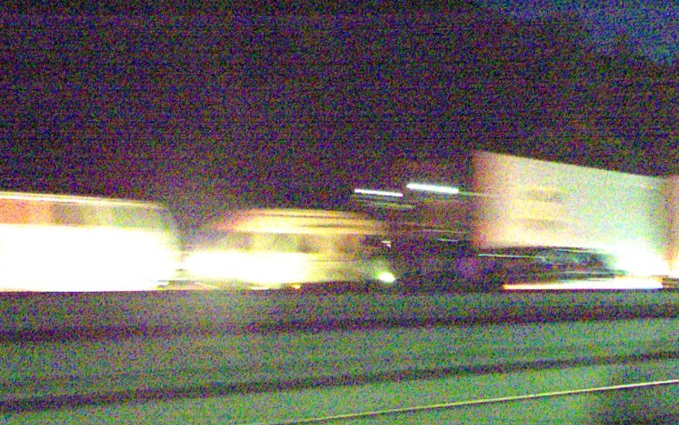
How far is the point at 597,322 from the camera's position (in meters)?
3.93

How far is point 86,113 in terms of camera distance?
7007 cm

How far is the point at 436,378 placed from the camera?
10.8 feet

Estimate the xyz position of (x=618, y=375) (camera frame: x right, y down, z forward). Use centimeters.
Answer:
(132, 76, 411)

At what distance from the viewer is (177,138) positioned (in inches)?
3033

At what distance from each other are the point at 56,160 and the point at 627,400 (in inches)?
2631

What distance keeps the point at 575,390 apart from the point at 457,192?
1697 cm

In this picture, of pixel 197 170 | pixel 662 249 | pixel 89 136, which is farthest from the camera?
pixel 197 170

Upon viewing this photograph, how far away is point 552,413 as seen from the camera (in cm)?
379

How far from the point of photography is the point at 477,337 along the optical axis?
11.2 feet

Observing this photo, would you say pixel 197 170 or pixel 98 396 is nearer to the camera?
pixel 98 396

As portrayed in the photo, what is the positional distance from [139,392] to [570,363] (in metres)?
2.25

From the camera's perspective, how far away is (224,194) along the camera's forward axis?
242ft

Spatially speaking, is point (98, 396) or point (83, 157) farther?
point (83, 157)

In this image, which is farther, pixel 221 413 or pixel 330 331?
pixel 330 331

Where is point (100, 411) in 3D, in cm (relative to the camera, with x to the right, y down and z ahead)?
(-74, 59, 238)

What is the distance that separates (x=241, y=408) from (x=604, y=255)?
2295 cm

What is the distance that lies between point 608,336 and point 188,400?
7.43ft

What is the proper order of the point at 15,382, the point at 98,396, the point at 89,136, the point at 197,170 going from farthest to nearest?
the point at 197,170 → the point at 89,136 → the point at 98,396 → the point at 15,382

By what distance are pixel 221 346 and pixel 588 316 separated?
7.51 feet

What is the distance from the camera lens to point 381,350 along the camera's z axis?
3117 mm

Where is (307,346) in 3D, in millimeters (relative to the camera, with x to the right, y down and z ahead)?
(-122, 463, 2886)

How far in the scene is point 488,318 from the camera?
12.7 feet
